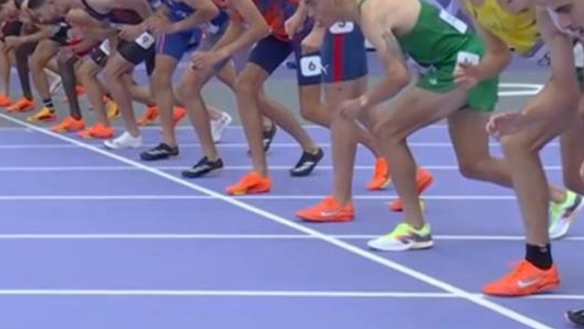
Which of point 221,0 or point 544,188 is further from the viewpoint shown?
point 221,0

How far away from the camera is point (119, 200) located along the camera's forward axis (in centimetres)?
883

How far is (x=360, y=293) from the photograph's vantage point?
6068 millimetres

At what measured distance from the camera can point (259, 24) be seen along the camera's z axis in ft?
29.1

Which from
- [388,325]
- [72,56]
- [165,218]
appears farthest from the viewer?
[72,56]

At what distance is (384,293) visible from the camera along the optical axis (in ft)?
19.9

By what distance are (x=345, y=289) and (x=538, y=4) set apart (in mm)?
1918

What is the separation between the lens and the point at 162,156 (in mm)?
10649

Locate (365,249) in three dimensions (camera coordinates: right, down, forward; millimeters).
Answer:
(380, 442, 7024)

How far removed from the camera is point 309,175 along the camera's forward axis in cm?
976

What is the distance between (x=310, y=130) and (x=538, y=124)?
6556 millimetres

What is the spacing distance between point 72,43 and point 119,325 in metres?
6.92

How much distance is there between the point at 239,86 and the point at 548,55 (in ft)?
11.4

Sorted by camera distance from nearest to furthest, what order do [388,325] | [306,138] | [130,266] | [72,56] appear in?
1. [388,325]
2. [130,266]
3. [306,138]
4. [72,56]

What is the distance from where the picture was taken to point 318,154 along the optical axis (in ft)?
32.2

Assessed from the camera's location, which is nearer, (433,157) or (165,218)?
(165,218)

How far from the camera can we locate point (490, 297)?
19.4ft

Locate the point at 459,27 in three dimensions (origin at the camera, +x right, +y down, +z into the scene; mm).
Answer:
(861, -705, 6930)

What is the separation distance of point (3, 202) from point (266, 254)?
2532mm

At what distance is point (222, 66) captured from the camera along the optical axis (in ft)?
30.7

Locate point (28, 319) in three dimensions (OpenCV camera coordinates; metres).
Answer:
(-1.09, 0.65, 5.78)

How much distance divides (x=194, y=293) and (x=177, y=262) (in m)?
0.70

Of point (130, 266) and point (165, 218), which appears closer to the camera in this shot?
point (130, 266)
